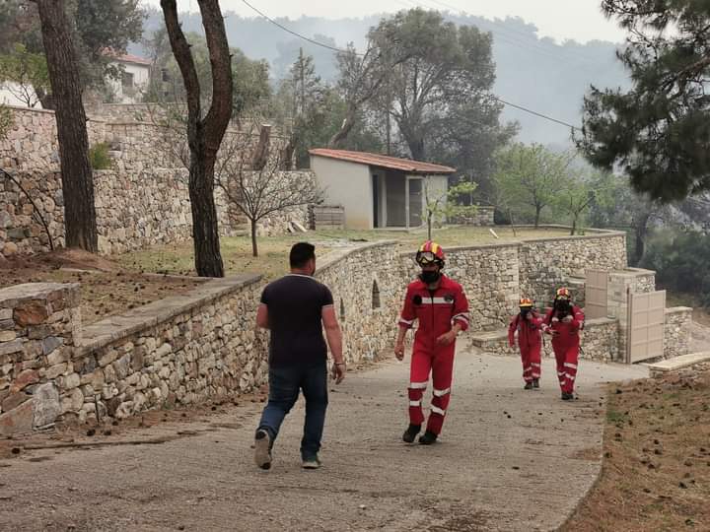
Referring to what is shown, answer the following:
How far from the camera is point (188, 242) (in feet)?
72.8

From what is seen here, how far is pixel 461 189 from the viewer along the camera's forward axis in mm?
35281

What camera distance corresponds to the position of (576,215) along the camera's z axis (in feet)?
138

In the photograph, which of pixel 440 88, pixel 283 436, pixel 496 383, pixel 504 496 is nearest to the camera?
pixel 504 496

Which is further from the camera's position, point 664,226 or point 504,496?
point 664,226

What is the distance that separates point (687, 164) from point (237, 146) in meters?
16.0

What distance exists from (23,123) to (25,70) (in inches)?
298

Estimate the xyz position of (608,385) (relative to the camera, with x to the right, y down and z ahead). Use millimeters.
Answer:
(4261, 2011, 15211)

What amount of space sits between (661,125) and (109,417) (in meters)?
9.22

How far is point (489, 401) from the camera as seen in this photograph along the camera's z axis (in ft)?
39.8

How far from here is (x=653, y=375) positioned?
61.6ft

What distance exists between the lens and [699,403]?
1129cm

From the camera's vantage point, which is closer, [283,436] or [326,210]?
[283,436]

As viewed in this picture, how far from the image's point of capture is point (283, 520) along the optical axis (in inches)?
196

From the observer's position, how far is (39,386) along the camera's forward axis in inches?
296

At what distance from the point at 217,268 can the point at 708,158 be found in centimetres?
780

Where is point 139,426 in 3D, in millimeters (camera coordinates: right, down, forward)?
(-2002, 1489, 8422)

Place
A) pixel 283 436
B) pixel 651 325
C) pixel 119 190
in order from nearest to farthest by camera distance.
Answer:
pixel 283 436 < pixel 119 190 < pixel 651 325

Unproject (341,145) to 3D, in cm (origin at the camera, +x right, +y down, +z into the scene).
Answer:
(-77, -698, 5234)

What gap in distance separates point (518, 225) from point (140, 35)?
20.8 m

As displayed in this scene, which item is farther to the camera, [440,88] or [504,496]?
[440,88]

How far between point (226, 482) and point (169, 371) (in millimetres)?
4557

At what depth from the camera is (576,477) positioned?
245 inches
